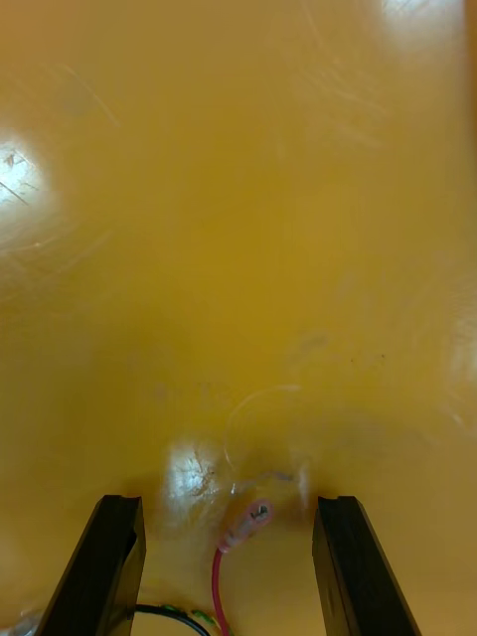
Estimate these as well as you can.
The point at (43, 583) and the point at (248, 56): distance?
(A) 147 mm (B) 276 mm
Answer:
A
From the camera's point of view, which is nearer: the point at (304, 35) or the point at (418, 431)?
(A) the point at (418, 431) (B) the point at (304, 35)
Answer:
B
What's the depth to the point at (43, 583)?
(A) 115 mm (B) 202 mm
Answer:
A
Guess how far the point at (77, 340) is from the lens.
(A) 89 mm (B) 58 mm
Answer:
A
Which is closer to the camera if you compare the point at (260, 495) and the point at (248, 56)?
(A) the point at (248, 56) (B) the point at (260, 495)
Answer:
A
